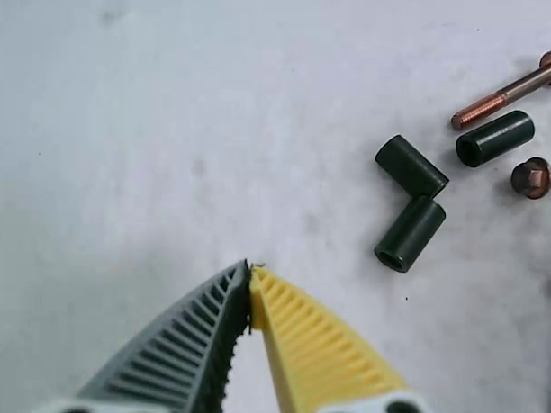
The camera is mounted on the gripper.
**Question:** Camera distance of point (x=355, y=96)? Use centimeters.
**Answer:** 22.7 cm

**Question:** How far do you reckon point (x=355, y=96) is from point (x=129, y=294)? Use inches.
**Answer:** 6.2 in

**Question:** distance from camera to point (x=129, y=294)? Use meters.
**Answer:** 0.187 m

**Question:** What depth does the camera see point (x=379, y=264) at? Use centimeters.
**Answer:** 19.1 cm

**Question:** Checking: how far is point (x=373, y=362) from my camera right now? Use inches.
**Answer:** 3.5 in

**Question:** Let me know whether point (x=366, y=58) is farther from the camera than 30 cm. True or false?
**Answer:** false

